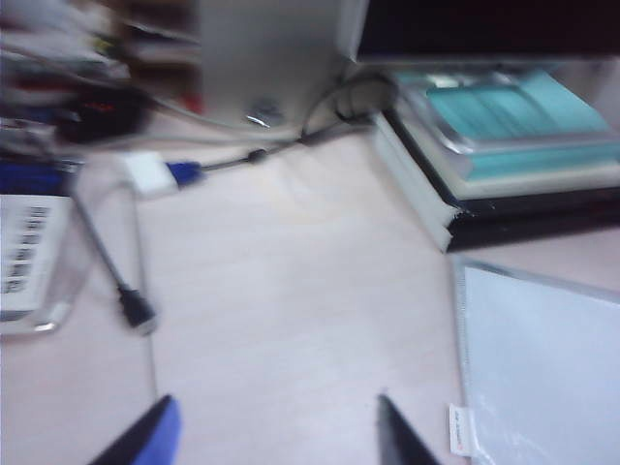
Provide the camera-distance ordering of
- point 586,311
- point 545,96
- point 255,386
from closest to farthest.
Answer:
point 255,386 → point 586,311 → point 545,96

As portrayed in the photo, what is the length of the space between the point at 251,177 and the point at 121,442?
0.47 metres

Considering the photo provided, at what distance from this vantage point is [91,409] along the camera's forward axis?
32.8 cm

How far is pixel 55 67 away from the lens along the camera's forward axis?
513 mm

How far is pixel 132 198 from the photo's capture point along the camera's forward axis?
47.7 centimetres

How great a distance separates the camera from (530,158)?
0.50 metres

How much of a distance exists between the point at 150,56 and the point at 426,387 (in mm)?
511

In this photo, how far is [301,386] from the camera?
1.209 feet

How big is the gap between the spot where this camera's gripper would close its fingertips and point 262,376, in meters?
0.29

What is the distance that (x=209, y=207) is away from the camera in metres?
0.49

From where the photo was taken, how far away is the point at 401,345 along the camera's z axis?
1.352ft

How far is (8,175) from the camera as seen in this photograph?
437mm

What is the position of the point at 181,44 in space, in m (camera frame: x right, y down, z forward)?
(-0.176, -0.244, 0.568)

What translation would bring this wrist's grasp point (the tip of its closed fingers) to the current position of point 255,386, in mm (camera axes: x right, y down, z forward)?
(-42, 87, 267)

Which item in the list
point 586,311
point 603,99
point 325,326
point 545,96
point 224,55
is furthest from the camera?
point 603,99

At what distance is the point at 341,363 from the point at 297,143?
0.32 m

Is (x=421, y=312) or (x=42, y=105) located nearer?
(x=421, y=312)

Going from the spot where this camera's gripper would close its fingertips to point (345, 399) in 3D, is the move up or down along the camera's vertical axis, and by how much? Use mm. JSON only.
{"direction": "down", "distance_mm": 100}

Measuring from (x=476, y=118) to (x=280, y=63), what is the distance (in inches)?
9.91

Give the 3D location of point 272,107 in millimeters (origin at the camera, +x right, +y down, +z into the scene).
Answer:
(-63, -175, 609)

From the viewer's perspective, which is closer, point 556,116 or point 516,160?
point 516,160

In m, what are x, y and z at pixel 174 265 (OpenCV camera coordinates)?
(-0.139, 0.031, 0.428)

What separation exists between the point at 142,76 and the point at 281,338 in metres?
0.40

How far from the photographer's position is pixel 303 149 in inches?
23.31

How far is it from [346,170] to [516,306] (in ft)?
0.85

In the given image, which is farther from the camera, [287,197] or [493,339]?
[287,197]

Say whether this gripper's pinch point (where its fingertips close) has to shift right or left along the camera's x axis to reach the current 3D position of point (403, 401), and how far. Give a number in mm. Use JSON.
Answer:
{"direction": "right", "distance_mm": 82}
